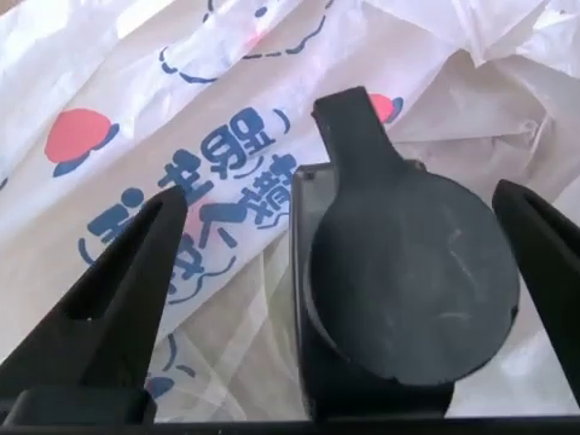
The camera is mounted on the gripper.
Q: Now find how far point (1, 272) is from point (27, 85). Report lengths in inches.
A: Approximately 2.9 inches
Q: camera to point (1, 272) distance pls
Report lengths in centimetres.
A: Approximately 15.9 centimetres
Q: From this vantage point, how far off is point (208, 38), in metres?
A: Approximately 0.164 metres
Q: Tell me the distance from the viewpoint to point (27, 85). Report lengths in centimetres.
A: Approximately 15.1 centimetres
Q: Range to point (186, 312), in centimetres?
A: Approximately 17.8 centimetres
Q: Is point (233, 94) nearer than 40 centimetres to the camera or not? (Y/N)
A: Y
